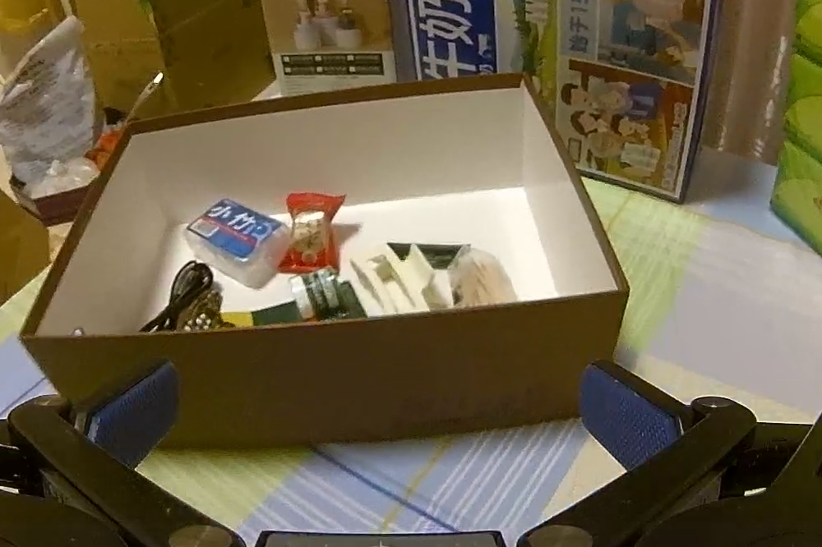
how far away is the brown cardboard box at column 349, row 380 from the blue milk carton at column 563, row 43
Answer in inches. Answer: 12.9 inches.
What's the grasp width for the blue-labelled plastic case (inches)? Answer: 2.4 inches.
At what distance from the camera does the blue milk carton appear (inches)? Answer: 19.0 inches.
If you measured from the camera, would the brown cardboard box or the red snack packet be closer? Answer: The brown cardboard box.
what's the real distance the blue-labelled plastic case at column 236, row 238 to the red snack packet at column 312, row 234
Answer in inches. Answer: 2.5 inches.
